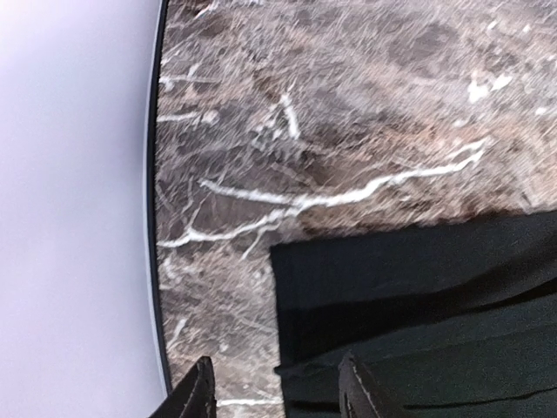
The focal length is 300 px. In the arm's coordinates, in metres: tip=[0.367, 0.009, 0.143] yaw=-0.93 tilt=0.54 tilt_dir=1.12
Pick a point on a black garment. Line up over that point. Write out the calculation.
Black garment: at (446, 308)
Going straight down, the gripper lands at: (322, 290)
Offset right in the image ≈ 0.094 m
Offset up in the image ≈ -0.015 m
Image right, in the arm's axes = (cos(yaw), sin(yaw)) = (cos(-0.93), sin(-0.93)) = (0.598, -0.802)
Image up, in the arm's axes = (-sin(yaw), cos(yaw)) = (0.802, 0.598)
Move = offset right · image right + offset up · image up = 0.094 · (0.598, -0.802) + (-0.015) · (0.802, 0.598) = (0.044, -0.084) m
New position = tip + move = (0.367, 0.009) + (0.044, -0.084) = (0.411, -0.075) m
Length of the move = √(0.044² + (-0.084)²) = 0.095 m
Lined up to begin with (within 0.02 m)? 0.095 ≥ 0.02, so no
